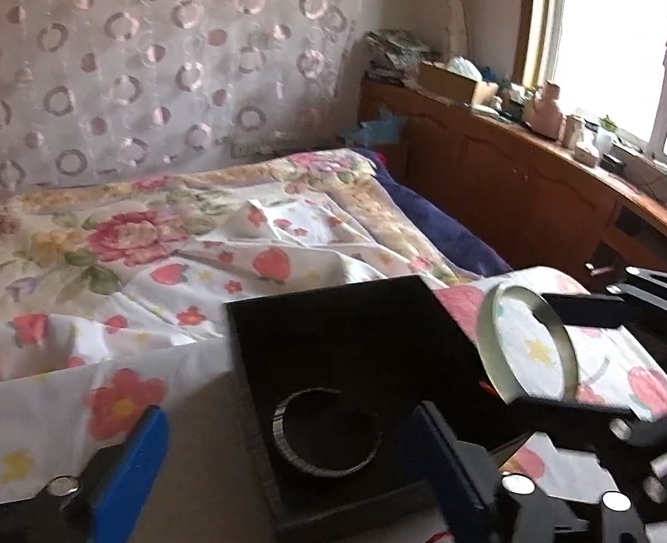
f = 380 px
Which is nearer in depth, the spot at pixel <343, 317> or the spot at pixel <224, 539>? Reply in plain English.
Measured from the camera, the closer of the spot at pixel <343, 317> and the spot at pixel <224, 539> is the spot at pixel <224, 539>.
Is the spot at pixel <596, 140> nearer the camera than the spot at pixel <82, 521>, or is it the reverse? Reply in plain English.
Of the spot at pixel <82, 521> and the spot at pixel <596, 140>, the one nearer the lens is the spot at pixel <82, 521>.
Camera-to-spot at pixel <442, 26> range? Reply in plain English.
From the viewpoint of this photo, the spot at pixel <442, 26> is 5.7 ft away.
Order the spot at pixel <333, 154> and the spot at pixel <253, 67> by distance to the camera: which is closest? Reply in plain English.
Of the spot at pixel <253, 67> and the spot at pixel <333, 154>, the one nearer the lens is the spot at pixel <333, 154>.
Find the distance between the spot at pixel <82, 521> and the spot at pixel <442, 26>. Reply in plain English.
Between the spot at pixel <82, 521> and the spot at pixel <442, 26>, the distance is 7.6 ft.
